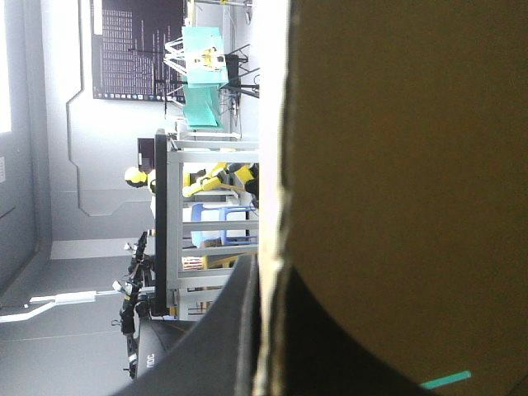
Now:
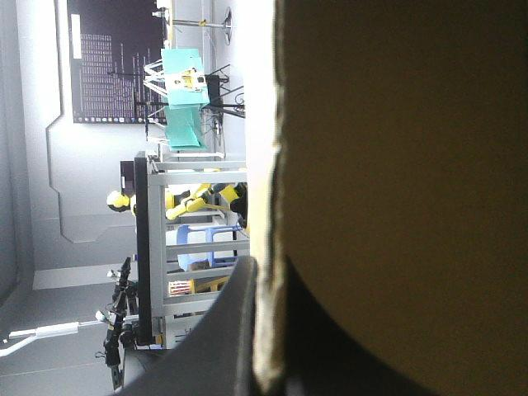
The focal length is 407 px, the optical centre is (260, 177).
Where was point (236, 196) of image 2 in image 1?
[251, 177]
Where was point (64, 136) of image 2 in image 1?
[84, 111]
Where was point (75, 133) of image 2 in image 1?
[95, 108]
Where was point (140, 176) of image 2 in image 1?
[160, 154]
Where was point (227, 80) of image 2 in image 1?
[246, 60]
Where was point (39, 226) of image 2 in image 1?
[58, 198]
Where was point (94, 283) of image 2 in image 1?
[111, 255]
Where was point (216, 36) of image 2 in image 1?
[237, 15]
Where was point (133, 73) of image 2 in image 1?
[152, 50]
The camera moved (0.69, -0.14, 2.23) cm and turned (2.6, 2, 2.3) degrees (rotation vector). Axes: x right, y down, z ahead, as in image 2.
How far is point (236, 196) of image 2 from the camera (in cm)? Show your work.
In image 1: (251, 177)
Lens distortion: small
With the camera's turn undone = (251, 177) rotated by (-2.6, -2, -2.3) degrees = (237, 196)
Parallax in x = 237 - 236 = 1 px, too small to triangulate
Depth by eye ≈ 316.3 cm
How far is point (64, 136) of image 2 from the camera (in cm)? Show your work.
In image 1: (84, 111)
Lens distortion: small
With the camera's turn undone = (84, 111) rotated by (-2.6, -2, -2.3) degrees = (66, 136)
Parallax in x = 66 - 64 = 2 px, too small to triangulate
Depth by eye ≈ 411.2 cm
